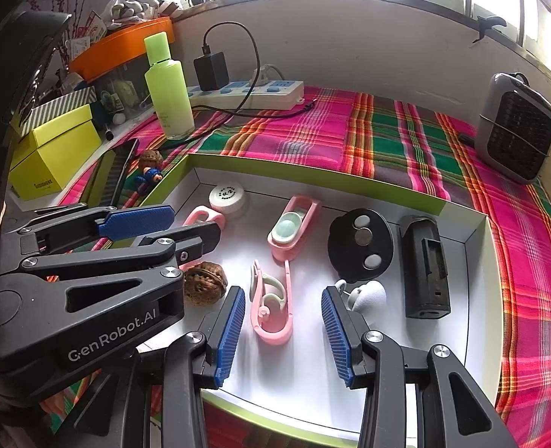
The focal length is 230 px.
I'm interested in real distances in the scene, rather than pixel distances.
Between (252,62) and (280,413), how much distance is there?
573mm

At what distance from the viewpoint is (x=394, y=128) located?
258mm

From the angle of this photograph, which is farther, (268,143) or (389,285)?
(268,143)

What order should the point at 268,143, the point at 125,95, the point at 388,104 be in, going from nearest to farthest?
1. the point at 268,143
2. the point at 388,104
3. the point at 125,95

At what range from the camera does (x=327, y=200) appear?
0.166 m

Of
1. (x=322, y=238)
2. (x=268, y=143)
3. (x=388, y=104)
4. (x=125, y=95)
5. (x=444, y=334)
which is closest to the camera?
(x=444, y=334)

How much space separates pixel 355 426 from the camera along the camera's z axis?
80 millimetres

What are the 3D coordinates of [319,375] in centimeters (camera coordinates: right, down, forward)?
(2.3, 8.0, 10.2)

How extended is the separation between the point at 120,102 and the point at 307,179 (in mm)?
502

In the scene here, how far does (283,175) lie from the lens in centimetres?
16.5

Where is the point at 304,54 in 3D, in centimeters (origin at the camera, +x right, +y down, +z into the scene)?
(5.7, -35.1, 38.5)

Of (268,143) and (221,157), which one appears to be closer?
(221,157)

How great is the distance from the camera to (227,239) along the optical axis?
16.5cm

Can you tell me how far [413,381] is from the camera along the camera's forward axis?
0.193ft

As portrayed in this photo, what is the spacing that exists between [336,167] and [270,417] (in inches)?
7.70

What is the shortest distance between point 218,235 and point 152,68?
245 mm

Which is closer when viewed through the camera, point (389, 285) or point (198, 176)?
point (389, 285)

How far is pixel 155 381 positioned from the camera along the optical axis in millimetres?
60

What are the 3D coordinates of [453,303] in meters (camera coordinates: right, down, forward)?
(0.117, 0.050, 0.112)

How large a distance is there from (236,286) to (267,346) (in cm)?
3.9

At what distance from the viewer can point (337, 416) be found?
8.6cm

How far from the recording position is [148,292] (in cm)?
6.0

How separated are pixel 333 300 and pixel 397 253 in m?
0.071
